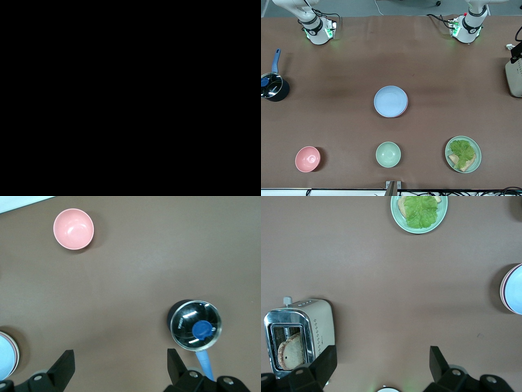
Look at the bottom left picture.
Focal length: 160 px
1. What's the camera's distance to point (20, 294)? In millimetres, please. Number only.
600
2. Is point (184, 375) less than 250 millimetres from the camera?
yes
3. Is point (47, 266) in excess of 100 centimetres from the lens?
no
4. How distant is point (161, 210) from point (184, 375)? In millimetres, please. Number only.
593
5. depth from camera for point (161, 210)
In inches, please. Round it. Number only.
22
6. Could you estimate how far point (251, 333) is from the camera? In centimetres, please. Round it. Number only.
61
